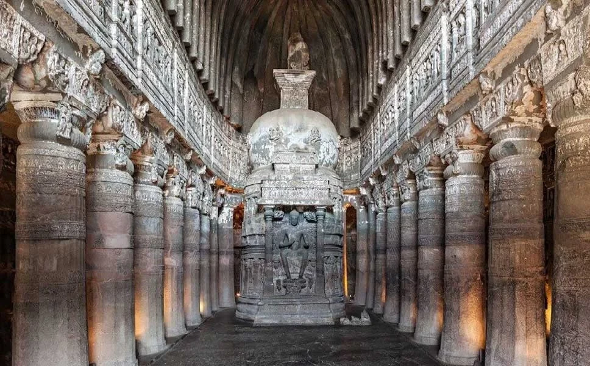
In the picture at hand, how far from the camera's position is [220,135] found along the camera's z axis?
18516 mm

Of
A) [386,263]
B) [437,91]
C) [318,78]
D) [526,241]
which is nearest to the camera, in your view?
[526,241]

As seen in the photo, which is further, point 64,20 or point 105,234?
point 105,234

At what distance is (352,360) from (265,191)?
6.10 metres

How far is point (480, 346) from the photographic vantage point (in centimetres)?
884

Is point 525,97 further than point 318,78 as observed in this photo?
No

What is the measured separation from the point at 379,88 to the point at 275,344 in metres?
9.67

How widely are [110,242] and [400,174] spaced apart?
825cm

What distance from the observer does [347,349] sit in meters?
10.0

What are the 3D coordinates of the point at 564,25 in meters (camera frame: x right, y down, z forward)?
(3.03, -1.76, 5.29)

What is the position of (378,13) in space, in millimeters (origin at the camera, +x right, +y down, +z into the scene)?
(2919, -5934, 16547)

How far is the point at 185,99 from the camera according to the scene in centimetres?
1286

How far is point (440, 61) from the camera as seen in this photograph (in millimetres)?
9828

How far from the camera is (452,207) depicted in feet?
30.4

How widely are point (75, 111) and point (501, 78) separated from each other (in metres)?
6.23

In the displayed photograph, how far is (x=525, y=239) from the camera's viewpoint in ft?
22.5

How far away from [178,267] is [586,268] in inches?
377

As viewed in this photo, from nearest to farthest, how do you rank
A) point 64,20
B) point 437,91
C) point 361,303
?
point 64,20
point 437,91
point 361,303

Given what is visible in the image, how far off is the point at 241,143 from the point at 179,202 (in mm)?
9296

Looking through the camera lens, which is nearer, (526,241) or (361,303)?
(526,241)

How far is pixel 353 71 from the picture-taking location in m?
21.6

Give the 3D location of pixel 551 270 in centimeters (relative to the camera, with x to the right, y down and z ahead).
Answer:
(479, 163, 881)

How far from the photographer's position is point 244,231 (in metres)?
14.8
